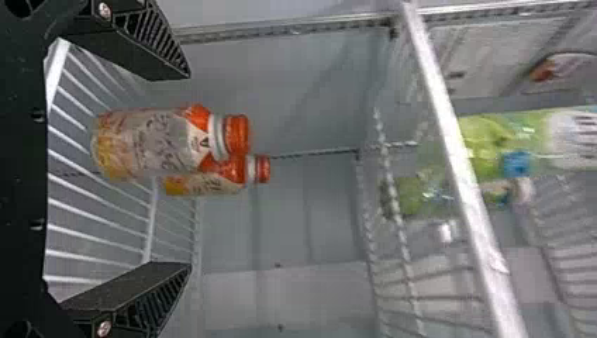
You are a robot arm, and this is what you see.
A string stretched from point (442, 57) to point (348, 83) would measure 11.1 centimetres.
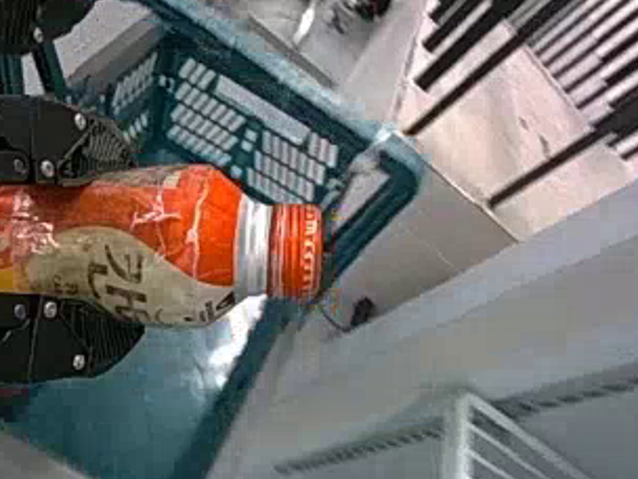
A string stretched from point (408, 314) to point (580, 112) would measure 277.7 centimetres.
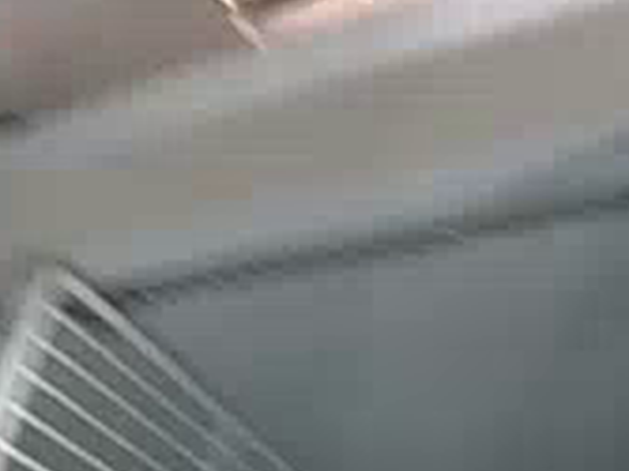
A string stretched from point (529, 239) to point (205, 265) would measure 14.9 centimetres.
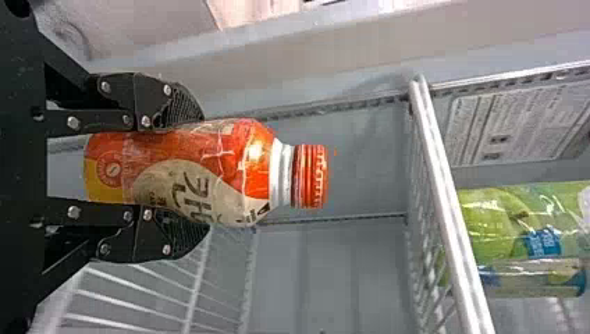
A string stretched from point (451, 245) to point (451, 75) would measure 18.0 centimetres.
